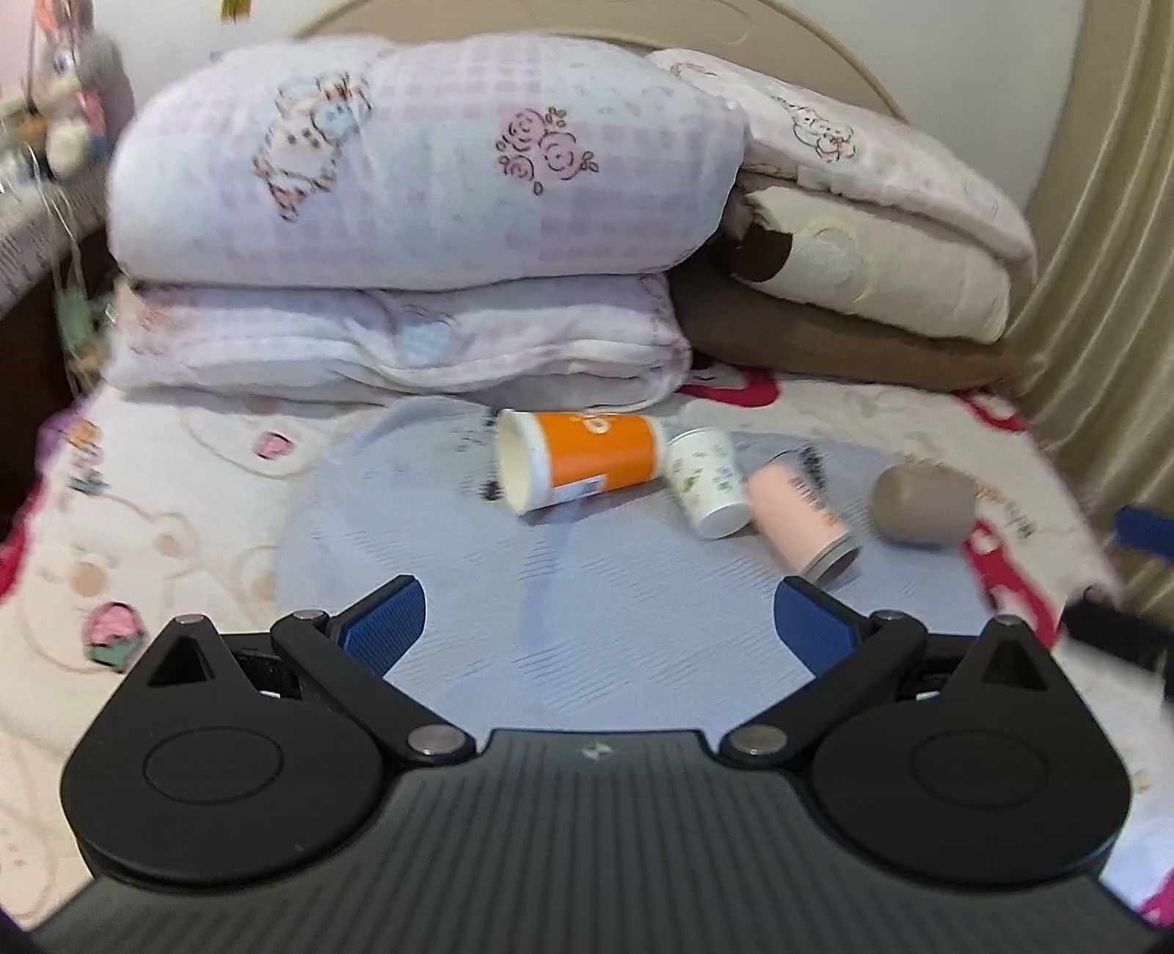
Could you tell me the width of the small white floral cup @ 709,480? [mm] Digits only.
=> 61
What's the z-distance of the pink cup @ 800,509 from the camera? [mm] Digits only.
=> 444
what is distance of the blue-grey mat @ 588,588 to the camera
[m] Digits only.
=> 0.42
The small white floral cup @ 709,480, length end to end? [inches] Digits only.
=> 4
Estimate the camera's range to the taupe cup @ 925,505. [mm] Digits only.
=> 470
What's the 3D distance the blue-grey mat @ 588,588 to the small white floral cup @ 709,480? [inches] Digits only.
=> 5
